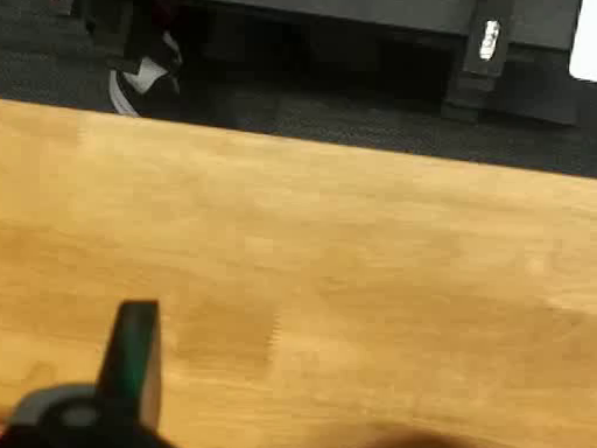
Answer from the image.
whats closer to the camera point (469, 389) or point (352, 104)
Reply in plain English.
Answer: Point (469, 389) is closer to the camera.
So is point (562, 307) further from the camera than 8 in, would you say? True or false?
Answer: True
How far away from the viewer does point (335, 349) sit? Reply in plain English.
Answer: 19.4 in, roughly.
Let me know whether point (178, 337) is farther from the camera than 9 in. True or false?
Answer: True
